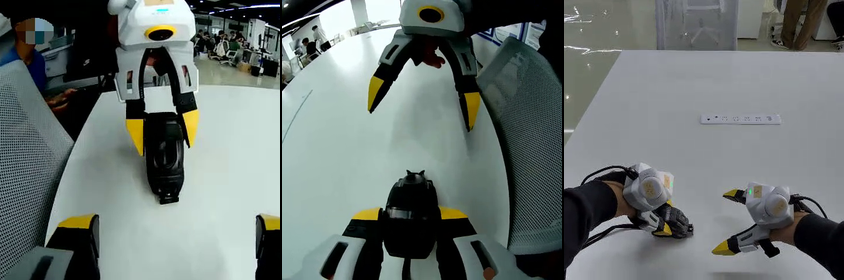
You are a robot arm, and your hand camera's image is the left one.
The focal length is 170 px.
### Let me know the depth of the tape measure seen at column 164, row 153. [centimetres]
18.0 cm.

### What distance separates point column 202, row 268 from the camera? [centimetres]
11.9 cm.

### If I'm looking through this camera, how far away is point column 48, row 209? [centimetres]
21.8 cm.

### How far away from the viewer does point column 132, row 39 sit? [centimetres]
13.1 cm.

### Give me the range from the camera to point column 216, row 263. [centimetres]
11.9 cm.

